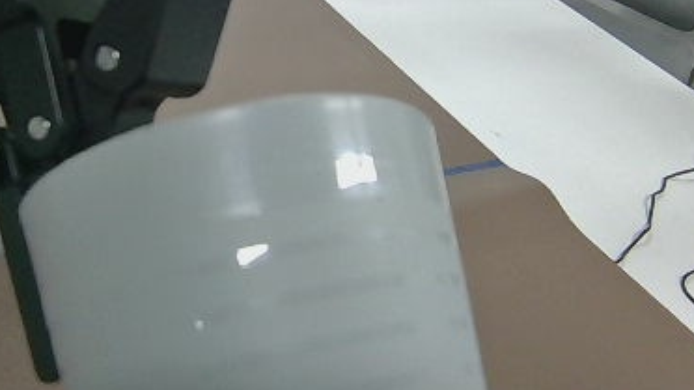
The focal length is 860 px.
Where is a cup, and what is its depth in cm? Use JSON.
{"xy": [249, 265], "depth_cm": 12.5}
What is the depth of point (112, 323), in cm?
13.1
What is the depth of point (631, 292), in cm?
71.2
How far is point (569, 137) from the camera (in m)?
1.14
